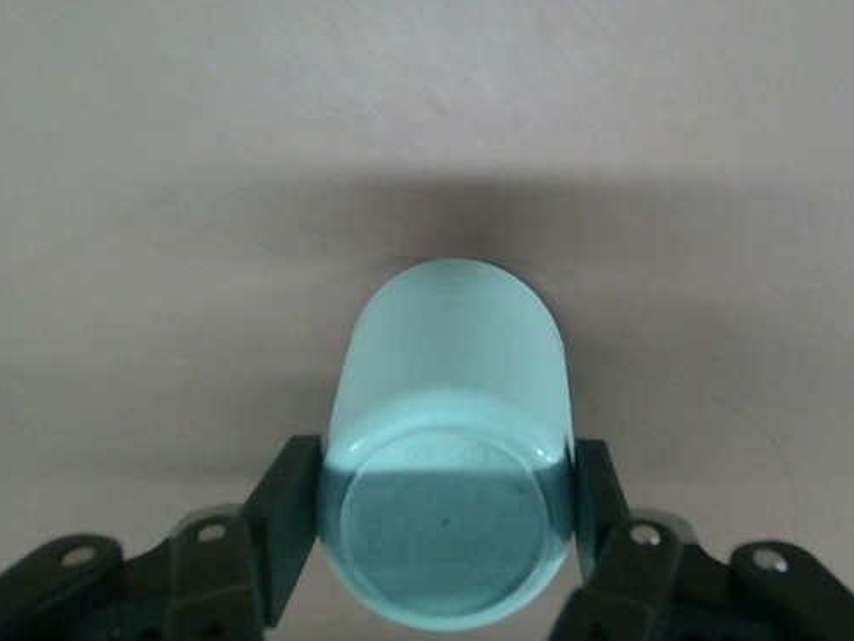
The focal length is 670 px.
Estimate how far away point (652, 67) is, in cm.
21.9
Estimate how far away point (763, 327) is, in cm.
23.5
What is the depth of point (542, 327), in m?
0.198
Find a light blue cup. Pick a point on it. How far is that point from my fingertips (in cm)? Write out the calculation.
Where the fingertips would meet: pixel (452, 473), depth ≈ 16.4 cm
Light blue cup: pixel (447, 464), depth ≈ 13.6 cm
Forward = object depth - fingertip depth = 13.6 - 16.4 = -2.8 cm
Right of the fingertips ≈ 0.1 cm
Down from the fingertips ≈ -1.2 cm
Straight-line distance = sqrt(forward^2 + right^2 + down^2) = sqrt((-2.8)^2 + 0.1^2 + (-1.2)^2) = 3.0 cm
